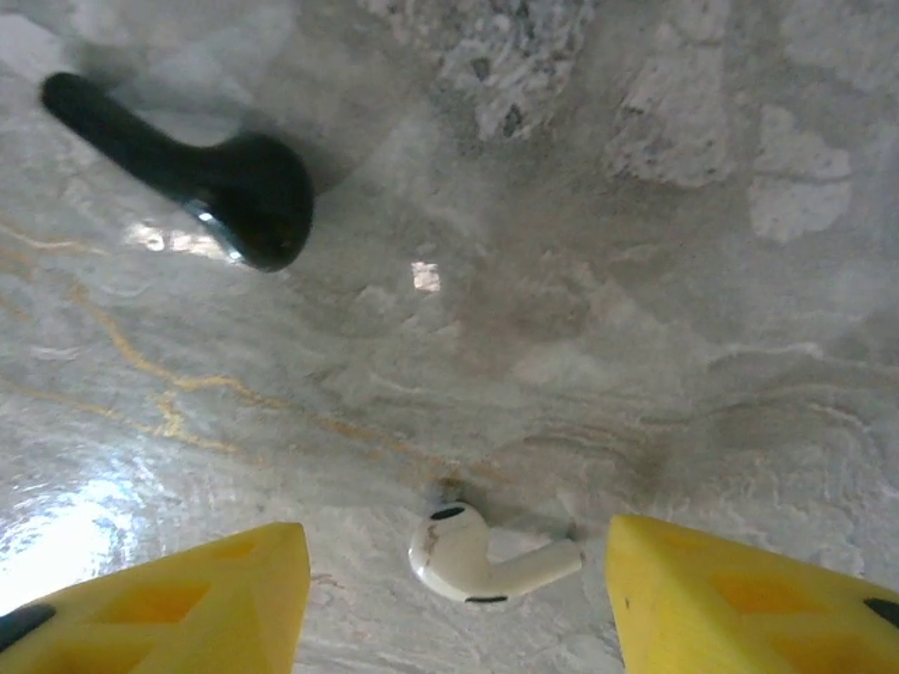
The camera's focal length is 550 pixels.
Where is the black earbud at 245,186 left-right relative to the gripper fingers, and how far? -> 2.3 cm left
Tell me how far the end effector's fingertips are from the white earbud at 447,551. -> 0.5 cm
